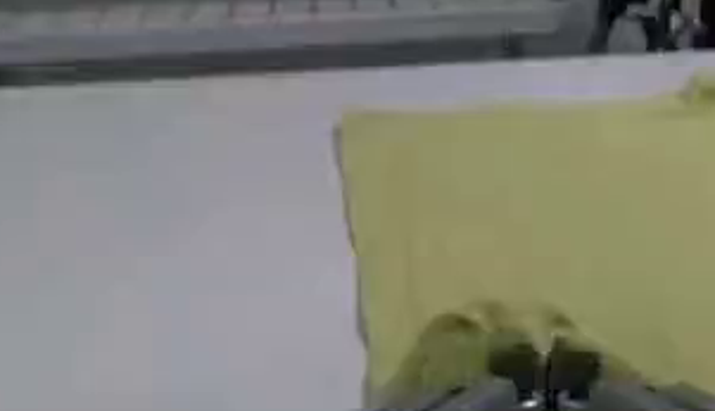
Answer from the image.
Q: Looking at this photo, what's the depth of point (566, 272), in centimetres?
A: 36.7 cm
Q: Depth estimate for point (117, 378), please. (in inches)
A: 13.0 in
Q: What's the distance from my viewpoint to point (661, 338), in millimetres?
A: 313 mm
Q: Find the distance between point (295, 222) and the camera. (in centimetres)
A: 43.8 cm
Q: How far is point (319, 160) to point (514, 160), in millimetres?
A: 124 mm
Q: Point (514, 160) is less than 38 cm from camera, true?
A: no
